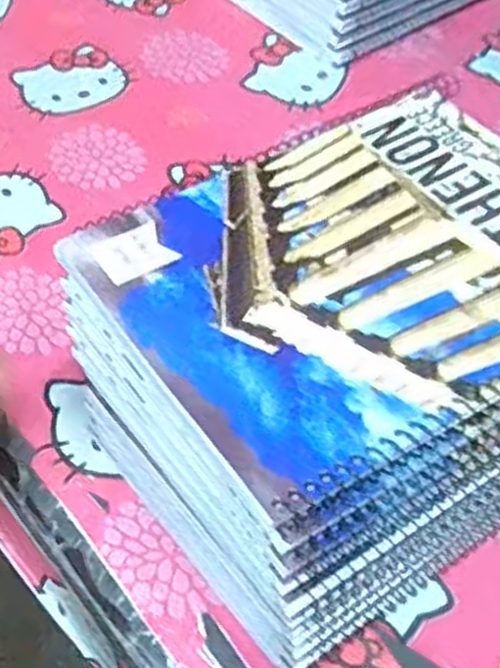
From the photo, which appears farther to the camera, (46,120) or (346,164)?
(46,120)

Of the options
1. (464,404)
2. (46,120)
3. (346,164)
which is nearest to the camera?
(464,404)

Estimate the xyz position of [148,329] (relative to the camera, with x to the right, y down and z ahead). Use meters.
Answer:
(-0.039, -0.001, 0.288)

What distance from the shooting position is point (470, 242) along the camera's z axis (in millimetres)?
334

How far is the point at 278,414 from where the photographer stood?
267 mm

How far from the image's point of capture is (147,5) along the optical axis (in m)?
0.663

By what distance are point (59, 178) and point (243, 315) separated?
0.891 feet

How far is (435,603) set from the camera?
0.349 meters

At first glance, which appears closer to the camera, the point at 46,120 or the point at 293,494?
the point at 293,494

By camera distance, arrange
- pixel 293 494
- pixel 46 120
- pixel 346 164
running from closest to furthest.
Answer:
1. pixel 293 494
2. pixel 346 164
3. pixel 46 120

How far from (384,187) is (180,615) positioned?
0.205 metres

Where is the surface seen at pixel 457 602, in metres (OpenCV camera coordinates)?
(0.092, 0.123, 0.352)

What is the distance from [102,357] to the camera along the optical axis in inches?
12.53

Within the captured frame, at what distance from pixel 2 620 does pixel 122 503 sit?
0.863 metres

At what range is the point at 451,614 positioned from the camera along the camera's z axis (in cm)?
34.9

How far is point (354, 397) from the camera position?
0.276 meters

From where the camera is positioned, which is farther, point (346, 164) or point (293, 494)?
point (346, 164)

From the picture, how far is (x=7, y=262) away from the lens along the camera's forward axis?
0.464 m

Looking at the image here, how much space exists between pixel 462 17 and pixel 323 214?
0.399 meters

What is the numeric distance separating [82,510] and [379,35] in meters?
0.440

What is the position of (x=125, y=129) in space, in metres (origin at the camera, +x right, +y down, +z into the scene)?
(-0.091, -0.140, 0.561)

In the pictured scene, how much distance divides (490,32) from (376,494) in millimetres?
493

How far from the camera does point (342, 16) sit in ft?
1.961
